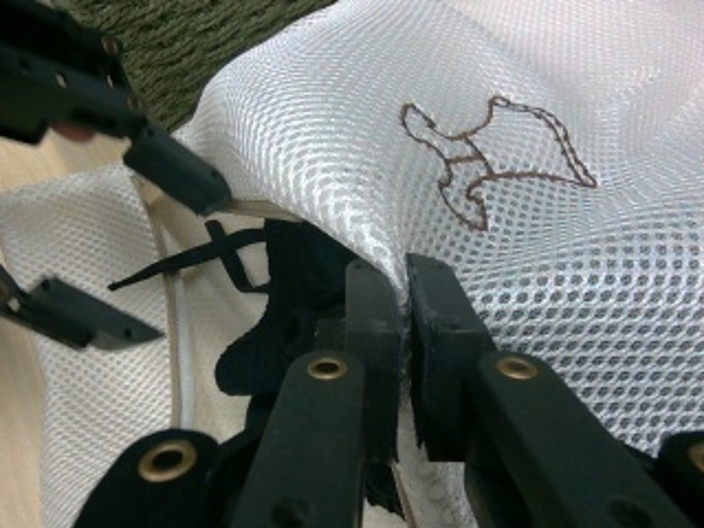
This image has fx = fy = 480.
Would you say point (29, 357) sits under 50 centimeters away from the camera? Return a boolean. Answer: True
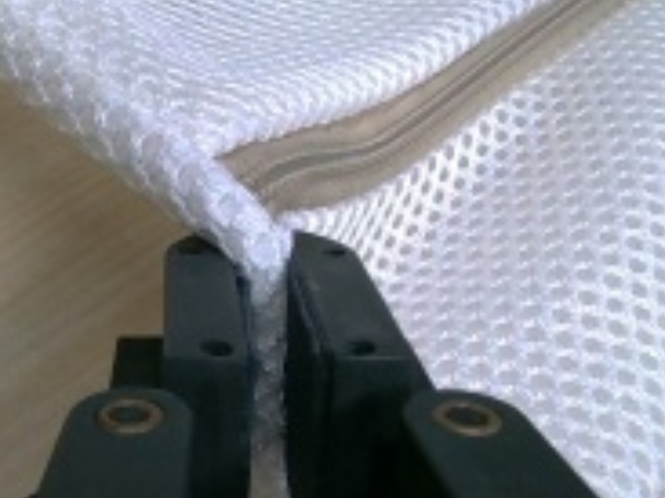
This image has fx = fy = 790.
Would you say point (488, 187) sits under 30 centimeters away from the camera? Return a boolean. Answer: True
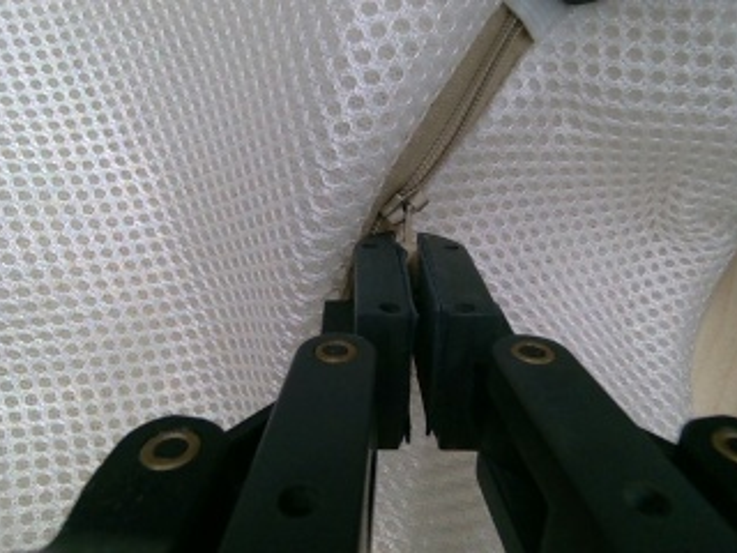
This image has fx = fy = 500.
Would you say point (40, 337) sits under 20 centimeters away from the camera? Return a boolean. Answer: True
